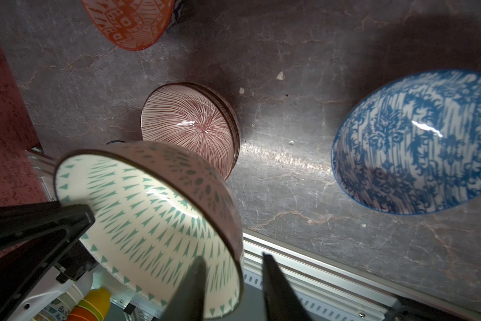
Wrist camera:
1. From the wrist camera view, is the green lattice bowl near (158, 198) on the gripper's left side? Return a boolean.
true
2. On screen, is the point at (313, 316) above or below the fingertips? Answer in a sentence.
In the picture, the point at (313, 316) is below the fingertips.
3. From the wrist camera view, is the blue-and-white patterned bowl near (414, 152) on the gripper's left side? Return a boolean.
false
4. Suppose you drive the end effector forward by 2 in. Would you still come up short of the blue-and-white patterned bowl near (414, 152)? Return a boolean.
true
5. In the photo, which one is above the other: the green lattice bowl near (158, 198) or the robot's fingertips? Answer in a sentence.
In the photo, the green lattice bowl near (158, 198) is above the robot's fingertips.
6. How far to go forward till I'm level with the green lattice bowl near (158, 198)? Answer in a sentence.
Measured along the approach axis, the fingertips are short of the green lattice bowl near (158, 198) by 0.06 m.
